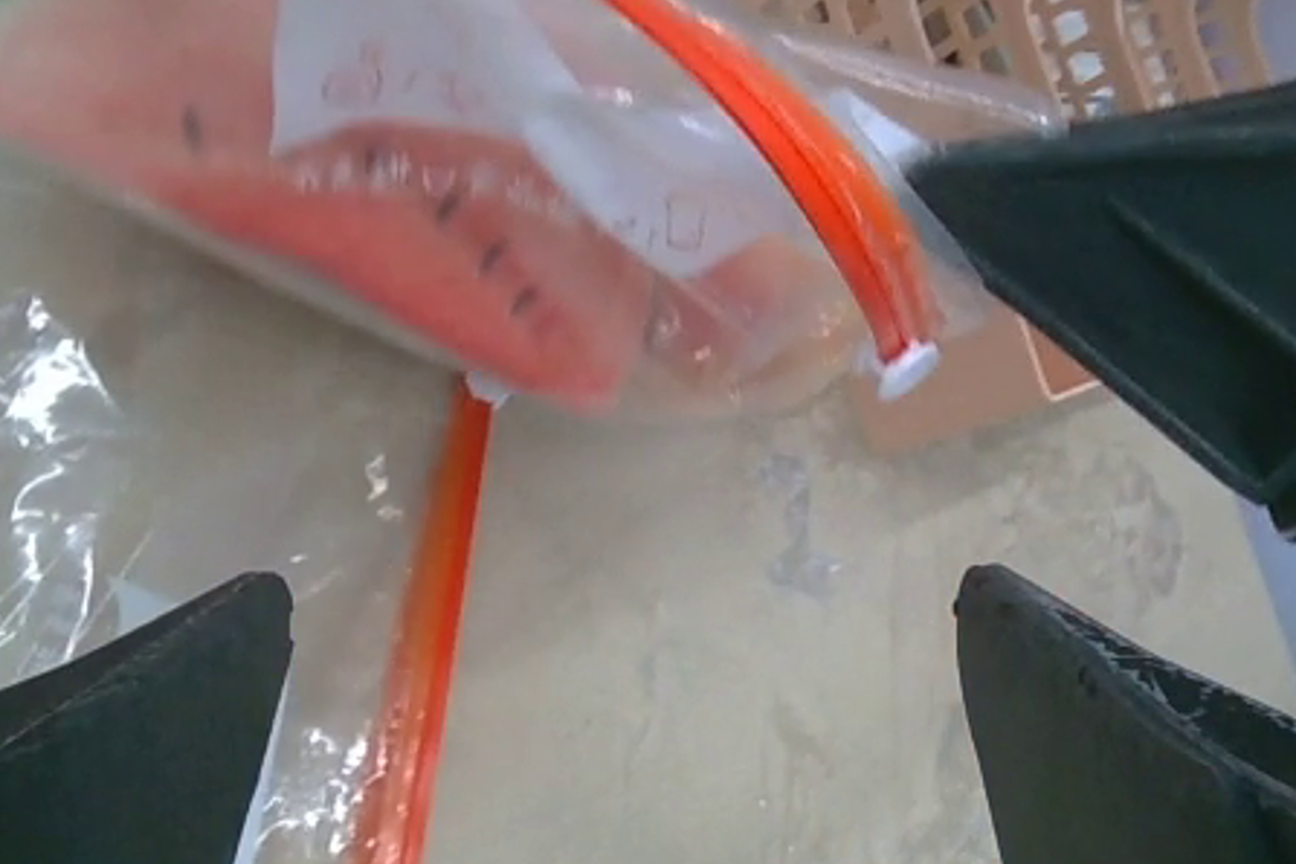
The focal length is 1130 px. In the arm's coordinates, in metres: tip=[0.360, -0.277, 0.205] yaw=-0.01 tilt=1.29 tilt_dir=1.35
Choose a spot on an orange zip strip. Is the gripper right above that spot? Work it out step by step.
Orange zip strip: pixel (856, 218)
Going straight down, the gripper lands at: (206, 726)
Error right in the picture ≈ 0.033 m
Error up in the picture ≈ 0.062 m
Picture right, in the arm's axes = (cos(yaw), sin(yaw)) = (cos(-0.01), sin(-0.01)) = (1.000, -0.010)
Picture up, in the arm's axes = (-sin(yaw), cos(yaw)) = (0.010, 1.000)
Move = error right × picture right + error up × picture up = 0.033 × (1.000, -0.010) + 0.062 × (0.010, 1.000) = (0.034, 0.062) m
Goal = tip + move = (0.360, -0.277) + (0.034, 0.062) = (0.394, -0.215) m
Distance to move = √(0.034² + 0.062²) = 0.071 m
Lined up (within 0.02 m)? 0.071 ≥ 0.02, so no
